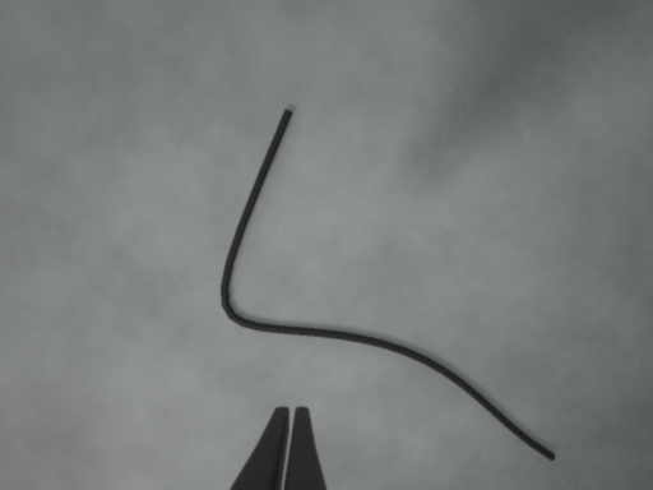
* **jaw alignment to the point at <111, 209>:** 106 millimetres to the left and 55 millimetres up
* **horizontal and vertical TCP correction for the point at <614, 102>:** 159 millimetres to the right and 110 millimetres up
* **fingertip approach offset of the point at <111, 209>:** 104 millimetres
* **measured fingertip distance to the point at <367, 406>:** 122 millimetres
